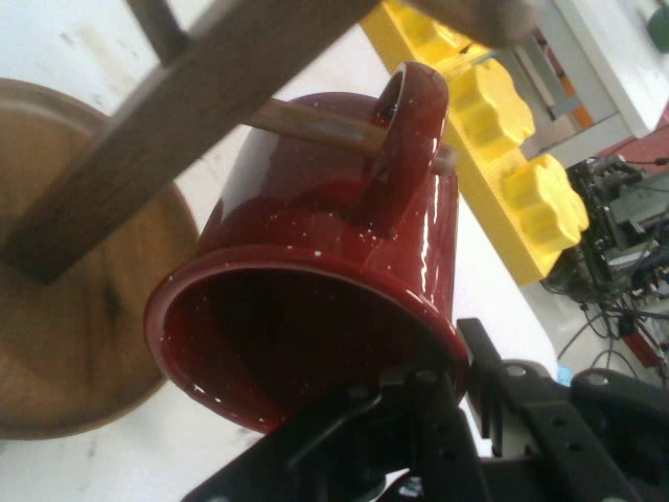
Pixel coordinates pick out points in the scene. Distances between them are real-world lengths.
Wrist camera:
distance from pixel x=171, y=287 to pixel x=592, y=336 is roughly 196.7 cm
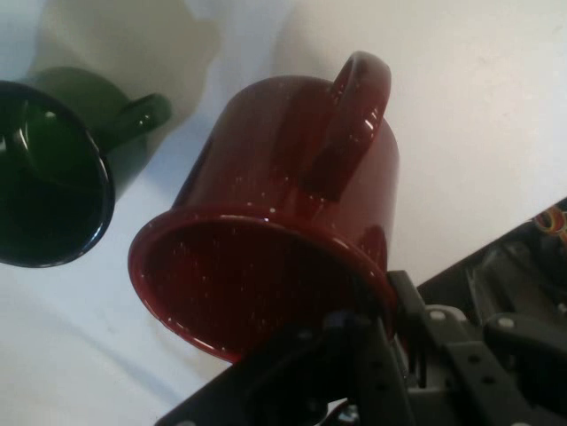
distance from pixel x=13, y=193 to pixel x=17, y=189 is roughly 0.5 cm
